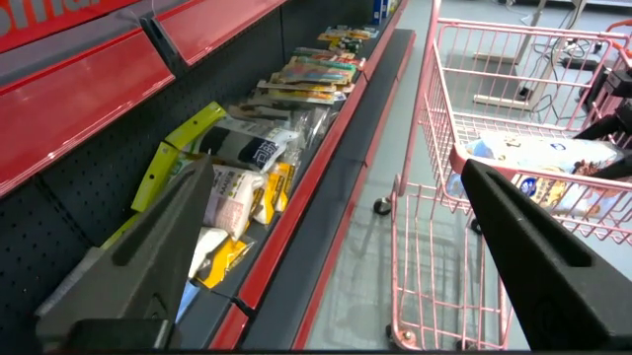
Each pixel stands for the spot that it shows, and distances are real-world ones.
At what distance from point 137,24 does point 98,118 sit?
0.078m

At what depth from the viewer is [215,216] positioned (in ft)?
1.893

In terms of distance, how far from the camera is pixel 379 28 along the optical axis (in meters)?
1.380

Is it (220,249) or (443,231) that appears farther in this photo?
(443,231)

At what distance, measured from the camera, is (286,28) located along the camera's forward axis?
114.5 cm

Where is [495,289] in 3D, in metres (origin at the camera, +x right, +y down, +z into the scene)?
(0.581, 0.340, 1.054)

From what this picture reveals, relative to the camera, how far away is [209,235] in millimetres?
553

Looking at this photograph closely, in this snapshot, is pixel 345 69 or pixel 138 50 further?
pixel 345 69

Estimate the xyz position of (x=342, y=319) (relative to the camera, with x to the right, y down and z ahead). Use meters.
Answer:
(0.081, 0.410, 0.994)

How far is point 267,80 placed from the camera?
1.072 m

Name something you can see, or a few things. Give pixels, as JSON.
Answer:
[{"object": "cart", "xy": [434, 99]}]

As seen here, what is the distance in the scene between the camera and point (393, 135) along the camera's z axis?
1658 millimetres

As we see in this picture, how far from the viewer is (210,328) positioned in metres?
0.488

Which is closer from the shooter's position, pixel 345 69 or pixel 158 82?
pixel 158 82

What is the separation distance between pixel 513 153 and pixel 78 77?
502mm

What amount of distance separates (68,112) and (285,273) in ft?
2.734

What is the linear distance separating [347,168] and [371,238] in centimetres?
28.9

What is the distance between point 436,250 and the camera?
1.180 m
